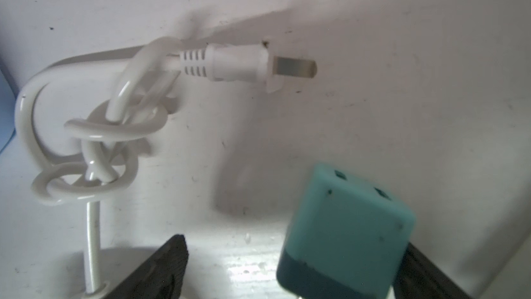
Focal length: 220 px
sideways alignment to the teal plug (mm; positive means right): 25
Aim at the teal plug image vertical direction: up
